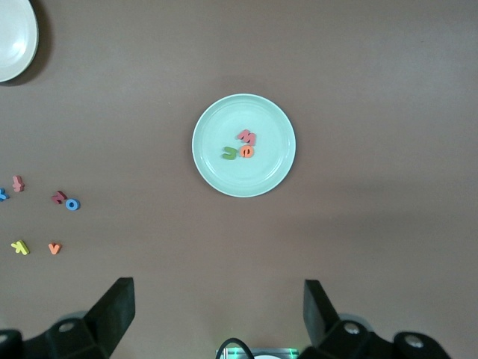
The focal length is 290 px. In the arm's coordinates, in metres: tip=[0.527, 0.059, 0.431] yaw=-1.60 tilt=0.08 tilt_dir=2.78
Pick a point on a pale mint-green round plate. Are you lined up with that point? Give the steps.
Pale mint-green round plate: pixel (241, 176)
Going straight down, the gripper lands at: (239, 169)
Offset right in the image ≈ 0.004 m
Offset up in the image ≈ -0.014 m
Image right, in the arm's axes = (cos(yaw), sin(yaw)) = (cos(-1.60), sin(-1.60)) = (-0.029, -1.000)
Image up, in the arm's axes = (-sin(yaw), cos(yaw)) = (1.000, -0.029)
Move = offset right × image right + offset up × image up = 0.004 × (-0.029, -1.000) + (-0.014) × (1.000, -0.029) = (-0.014, -0.004) m
New position = tip + move = (0.527, 0.059) + (-0.014, -0.004) = (0.513, 0.055) m
Length of the move = √((-0.014)² + (-0.004)²) = 0.015 m
Lined up (within 0.02 m)? 0.015 < 0.02, so yes
